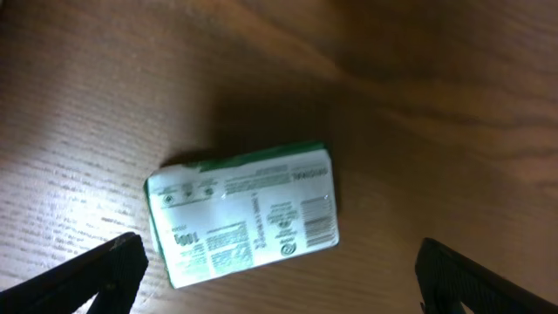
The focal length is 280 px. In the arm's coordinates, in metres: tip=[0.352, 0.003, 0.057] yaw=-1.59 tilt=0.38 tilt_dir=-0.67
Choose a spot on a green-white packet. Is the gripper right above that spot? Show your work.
Green-white packet: at (242, 214)
Going straight down, the gripper lands at: (255, 217)
Offset right in the image ≈ -0.006 m
Offset up in the image ≈ 0.002 m
Image right, in the arm's axes = (cos(yaw), sin(yaw)) = (cos(-1.59), sin(-1.59)) = (-0.019, -1.000)
Image up, in the arm's axes = (-sin(yaw), cos(yaw)) = (1.000, -0.019)
Move = offset right · image right + offset up · image up = -0.006 · (-0.019, -1.000) + 0.002 · (1.000, -0.019) = (0.002, 0.006) m
Goal = tip + move = (0.352, 0.003) + (0.002, 0.006) = (0.354, 0.009) m
Distance to move = √(0.002² + 0.006²) = 0.006 m
Lined up (within 0.02 m)? 0.006 < 0.02, so yes
